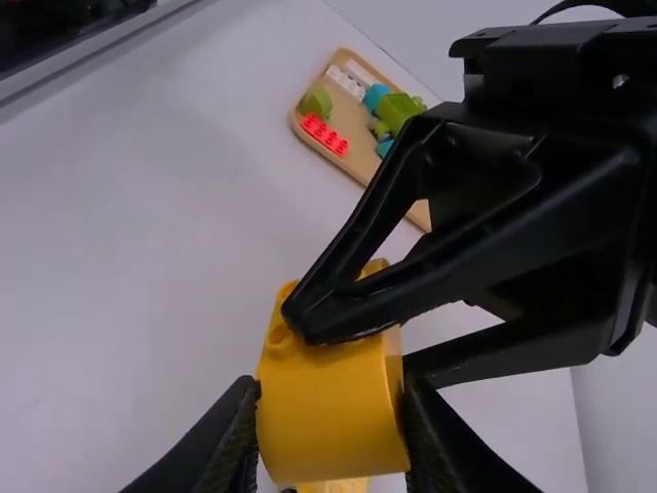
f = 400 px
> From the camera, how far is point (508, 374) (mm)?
~111 millimeters
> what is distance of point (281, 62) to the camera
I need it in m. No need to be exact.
~0.54 meters
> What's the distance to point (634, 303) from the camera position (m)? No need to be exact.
~0.12 meters
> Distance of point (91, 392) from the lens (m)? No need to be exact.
~0.24 meters
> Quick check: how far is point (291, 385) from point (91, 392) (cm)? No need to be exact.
~22 centimeters
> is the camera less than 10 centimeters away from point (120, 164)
No
